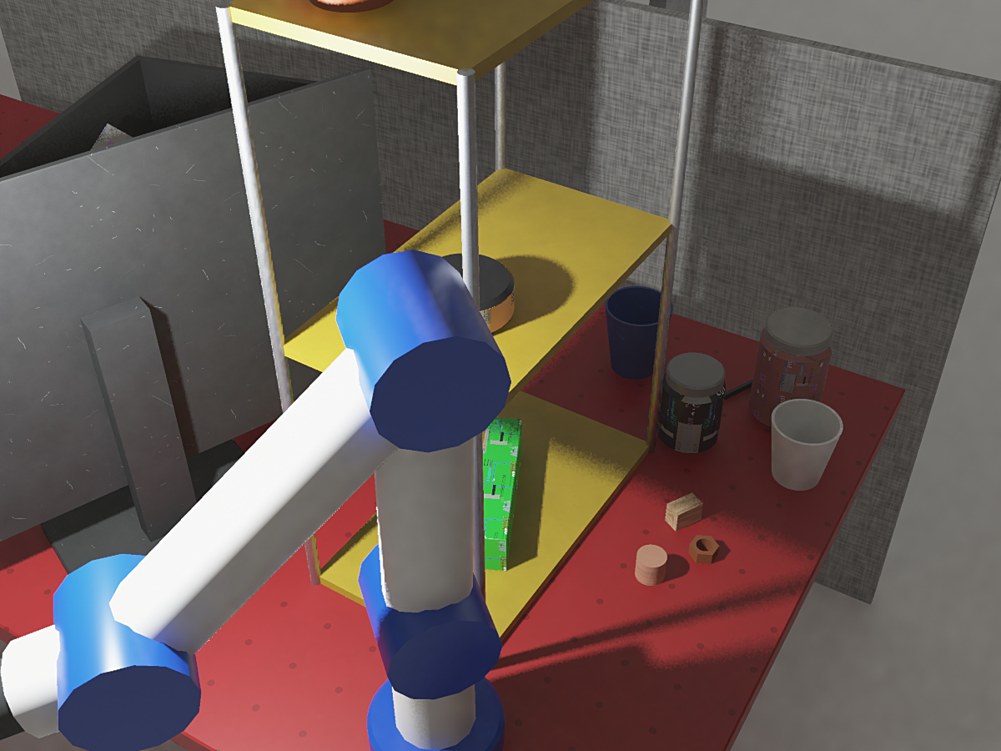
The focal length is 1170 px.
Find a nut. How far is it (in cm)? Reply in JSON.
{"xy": [703, 544], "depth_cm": 119.0}
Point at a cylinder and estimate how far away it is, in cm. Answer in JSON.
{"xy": [651, 565], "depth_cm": 114.0}
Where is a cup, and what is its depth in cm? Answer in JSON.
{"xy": [806, 427], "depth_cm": 126.9}
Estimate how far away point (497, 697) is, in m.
1.02
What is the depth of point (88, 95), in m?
1.50
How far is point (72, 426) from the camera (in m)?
1.09
